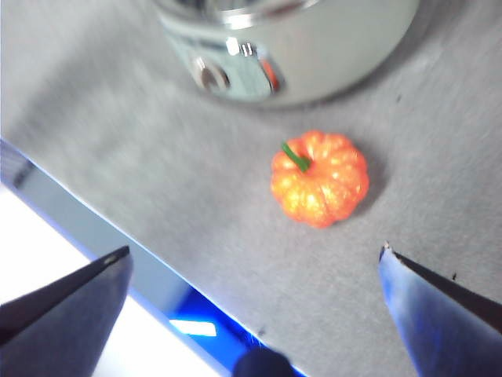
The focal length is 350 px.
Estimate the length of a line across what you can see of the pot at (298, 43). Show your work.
Real span ≈ 19.4 cm
Opposite edges: (176, 54), (391, 54)
Span in pixels = 391 − 176 = 215 px
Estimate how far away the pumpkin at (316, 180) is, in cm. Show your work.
Real span ≈ 8.2 cm
Opposite edges: (285, 212), (352, 145)
Span in pixels = √((352 − 285)² + (212 − 145)²) = 95 px
Distance = focal length × real span ÷ span in pixels = 350 × 8.2 ÷ 95 = 30.2 cm
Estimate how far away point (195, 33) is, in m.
0.27
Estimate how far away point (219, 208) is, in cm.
36.1
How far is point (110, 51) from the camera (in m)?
0.49
